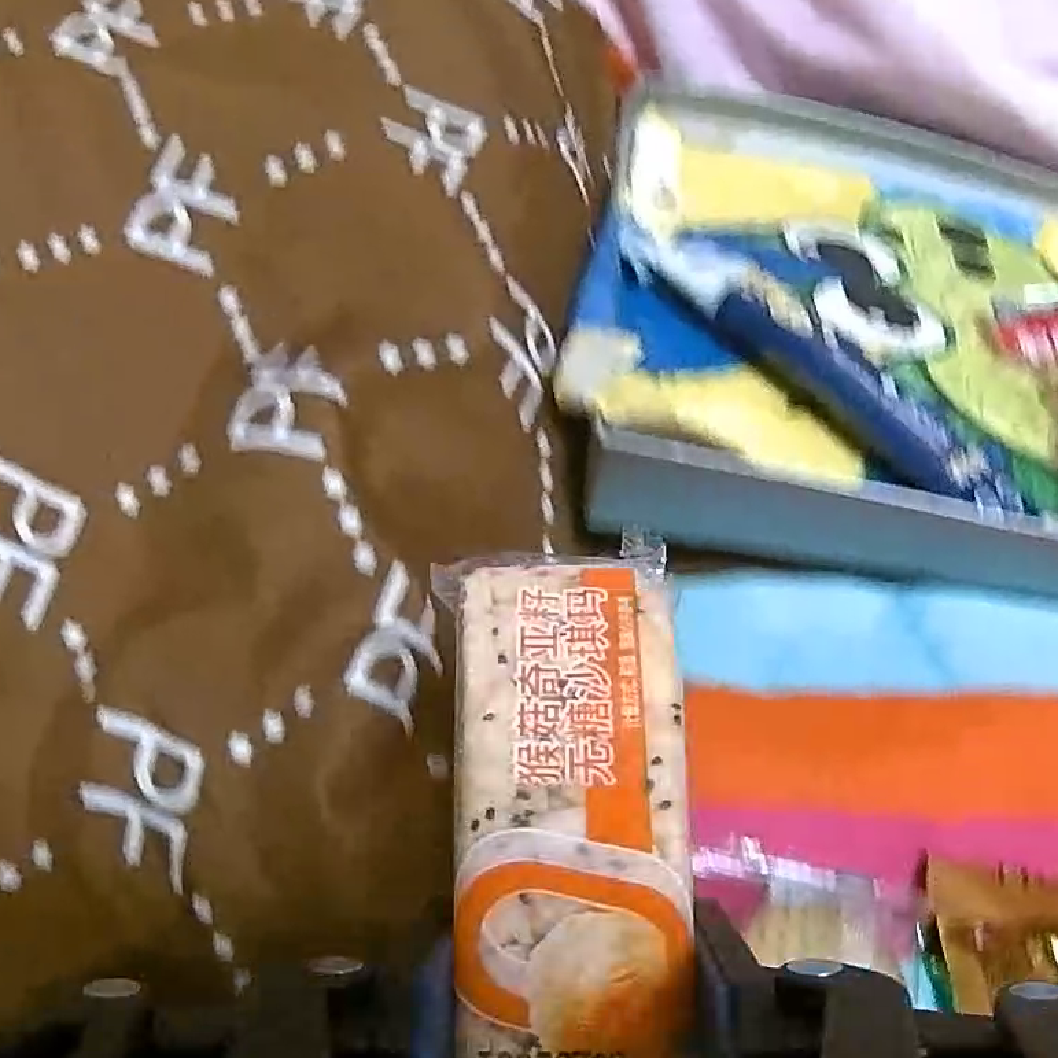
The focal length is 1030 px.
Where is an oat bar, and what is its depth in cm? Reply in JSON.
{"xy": [566, 833], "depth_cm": 13.8}
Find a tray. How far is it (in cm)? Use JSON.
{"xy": [977, 524], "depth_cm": 26.8}
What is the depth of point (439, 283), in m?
0.250
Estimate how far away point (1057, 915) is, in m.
0.239
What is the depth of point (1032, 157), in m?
0.417
